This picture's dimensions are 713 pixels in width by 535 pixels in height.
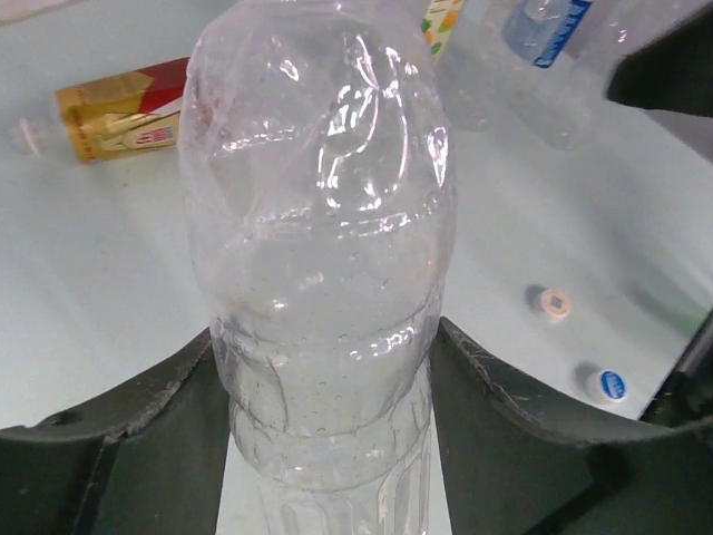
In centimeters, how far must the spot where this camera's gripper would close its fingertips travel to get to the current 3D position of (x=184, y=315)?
26.7

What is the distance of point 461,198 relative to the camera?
1.631ft

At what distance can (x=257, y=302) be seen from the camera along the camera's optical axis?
8.3 centimetres

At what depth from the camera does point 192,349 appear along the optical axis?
11.7 centimetres

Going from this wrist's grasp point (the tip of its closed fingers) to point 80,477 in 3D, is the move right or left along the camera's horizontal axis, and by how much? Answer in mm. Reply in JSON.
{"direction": "left", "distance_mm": 29}

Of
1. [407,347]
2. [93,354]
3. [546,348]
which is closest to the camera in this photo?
[407,347]

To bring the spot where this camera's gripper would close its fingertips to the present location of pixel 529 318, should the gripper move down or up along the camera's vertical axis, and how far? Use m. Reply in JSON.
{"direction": "down", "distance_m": 0.029}

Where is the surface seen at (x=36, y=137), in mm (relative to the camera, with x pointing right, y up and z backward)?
(-267, 108, -389)

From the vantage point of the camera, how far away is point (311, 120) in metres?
0.08

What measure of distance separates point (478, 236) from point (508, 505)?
41.9cm

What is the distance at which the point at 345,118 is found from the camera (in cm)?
7.9

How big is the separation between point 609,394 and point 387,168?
0.41 metres

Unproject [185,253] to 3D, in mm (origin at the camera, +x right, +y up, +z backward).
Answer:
(-147, 12, -406)

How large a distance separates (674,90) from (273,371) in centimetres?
16.8

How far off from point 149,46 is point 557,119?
0.47m

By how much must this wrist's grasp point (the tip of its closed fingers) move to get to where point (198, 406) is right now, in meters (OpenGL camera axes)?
(-0.030, -0.014, 0.042)

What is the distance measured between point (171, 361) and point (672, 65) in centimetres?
18.2

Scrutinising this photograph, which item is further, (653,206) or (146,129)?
(653,206)

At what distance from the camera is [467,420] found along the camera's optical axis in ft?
0.33

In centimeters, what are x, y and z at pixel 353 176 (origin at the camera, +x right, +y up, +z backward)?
(-0.1, 1.5, -8.0)

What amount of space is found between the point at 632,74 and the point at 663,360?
14.88 inches

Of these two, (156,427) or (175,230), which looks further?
(175,230)

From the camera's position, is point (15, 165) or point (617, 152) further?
point (617, 152)

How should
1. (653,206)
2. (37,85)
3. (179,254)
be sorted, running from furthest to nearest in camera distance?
(653,206)
(37,85)
(179,254)

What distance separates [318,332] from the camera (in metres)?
0.09

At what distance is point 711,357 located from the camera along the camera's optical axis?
1.484 ft

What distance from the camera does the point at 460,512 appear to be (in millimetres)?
110
